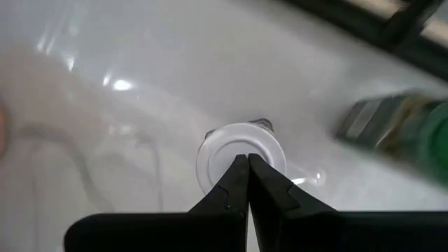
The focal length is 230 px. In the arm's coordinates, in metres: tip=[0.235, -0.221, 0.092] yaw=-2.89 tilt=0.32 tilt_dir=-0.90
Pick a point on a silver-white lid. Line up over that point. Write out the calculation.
Silver-white lid: pixel (239, 138)
Spot straight below the gripper: (256, 141)
Offset right in the picture ≈ -0.006 m
Offset up in the picture ≈ 0.012 m
Picture right, in the arm's axes = (cos(yaw), sin(yaw)) = (cos(-2.89), sin(-2.89)) = (-0.969, -0.249)
Picture up, in the arm's axes = (-sin(yaw), cos(yaw)) = (0.249, -0.969)
Move = offset right × picture right + offset up × picture up = -0.006 × (-0.969, -0.249) + 0.012 × (0.249, -0.969) = (0.009, -0.010) m
Target = tip + move = (0.235, -0.221) + (0.009, -0.010) = (0.244, -0.231) m
Distance to move = √(0.009² + (-0.010)²) = 0.013 m
Lined up already (within 0.02 m)? 0.013 < 0.02, so yes
